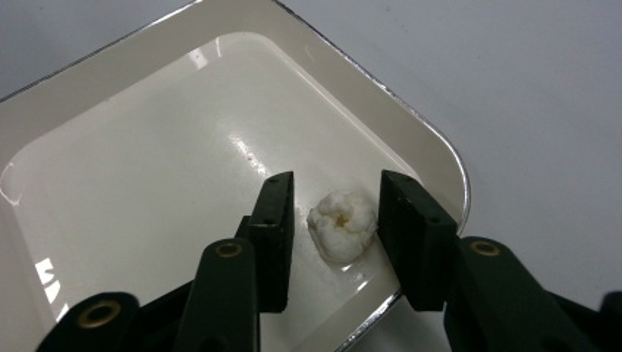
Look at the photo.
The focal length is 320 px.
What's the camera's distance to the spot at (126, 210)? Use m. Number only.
0.120

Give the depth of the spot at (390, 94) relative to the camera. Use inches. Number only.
4.6

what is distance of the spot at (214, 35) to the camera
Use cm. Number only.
15.9

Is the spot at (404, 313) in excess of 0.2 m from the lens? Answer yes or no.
No

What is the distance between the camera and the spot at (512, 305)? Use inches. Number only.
2.0

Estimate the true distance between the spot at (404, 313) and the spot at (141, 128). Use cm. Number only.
12.7

